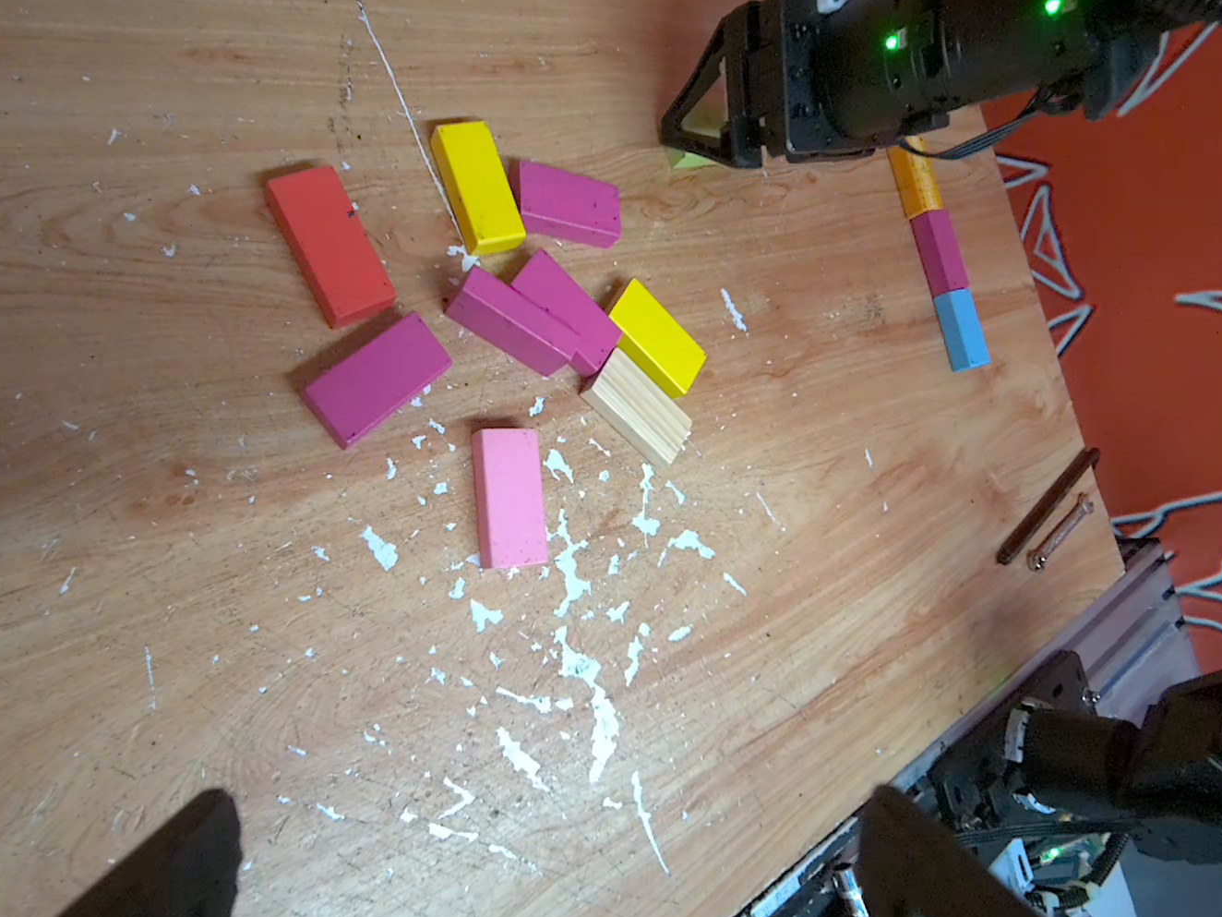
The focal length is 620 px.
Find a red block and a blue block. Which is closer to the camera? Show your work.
Red block: at (308, 199), depth ~ 26.3 cm
Blue block: at (966, 345), depth ~ 46.8 cm
Depths: 26.3 < 46.8
Closer: red block
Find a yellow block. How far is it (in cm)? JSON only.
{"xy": [474, 176], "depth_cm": 30.1}
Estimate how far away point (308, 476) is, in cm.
26.0
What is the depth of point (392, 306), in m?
0.287
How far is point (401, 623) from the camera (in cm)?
26.8
